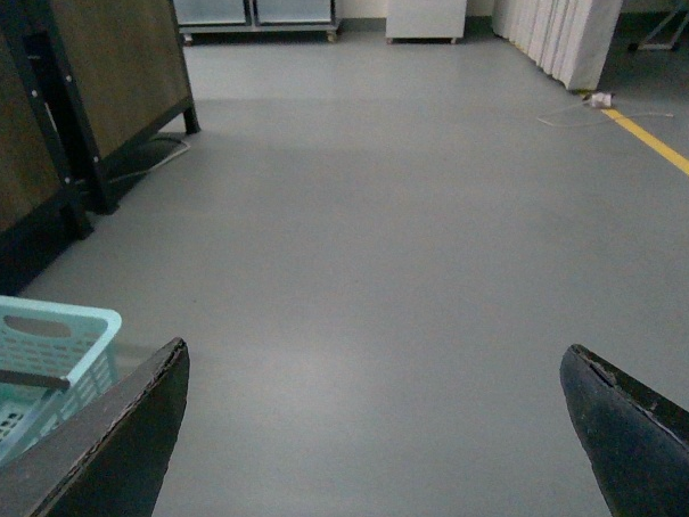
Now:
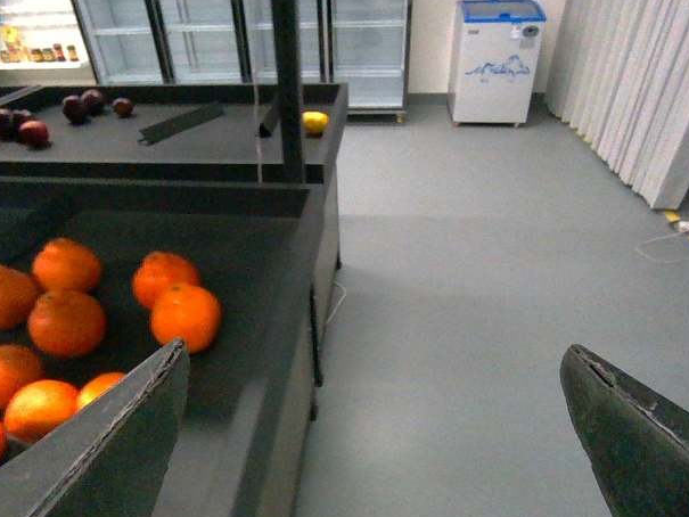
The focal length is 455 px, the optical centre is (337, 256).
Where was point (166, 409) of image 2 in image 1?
on the gripper
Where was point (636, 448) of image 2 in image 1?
on the gripper
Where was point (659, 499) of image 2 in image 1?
on the gripper
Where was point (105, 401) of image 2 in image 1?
on the gripper
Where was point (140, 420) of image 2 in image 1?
on the gripper
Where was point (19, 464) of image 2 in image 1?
on the gripper
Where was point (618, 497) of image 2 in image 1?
on the gripper
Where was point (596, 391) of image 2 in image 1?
on the gripper
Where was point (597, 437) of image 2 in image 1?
on the gripper
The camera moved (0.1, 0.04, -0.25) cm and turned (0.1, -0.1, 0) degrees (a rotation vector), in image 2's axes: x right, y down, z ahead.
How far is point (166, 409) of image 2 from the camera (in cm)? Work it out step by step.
Match in image 1: it moves with the camera, so can't triangulate
Depth by eye: about 8.7 cm
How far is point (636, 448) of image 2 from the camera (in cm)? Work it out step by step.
Match in image 1: it moves with the camera, so can't triangulate
Depth by eye: about 7.7 cm
